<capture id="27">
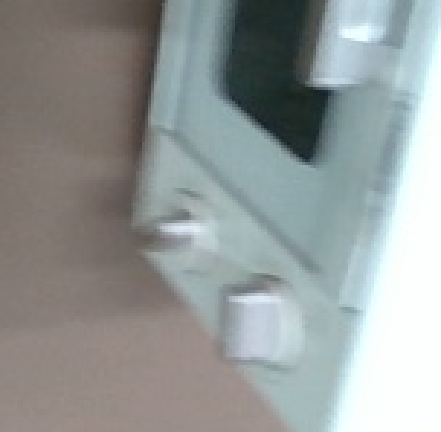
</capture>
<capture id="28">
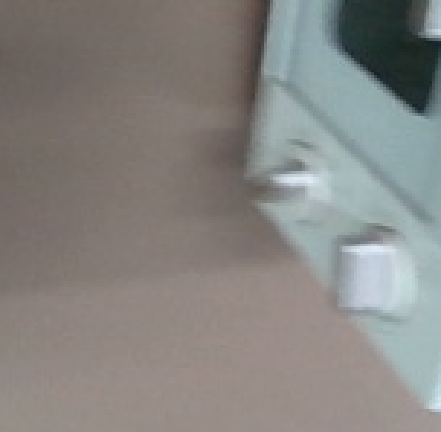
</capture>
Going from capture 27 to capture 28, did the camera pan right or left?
Left.
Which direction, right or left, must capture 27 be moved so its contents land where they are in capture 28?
Right.
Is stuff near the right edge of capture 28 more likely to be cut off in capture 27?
No.
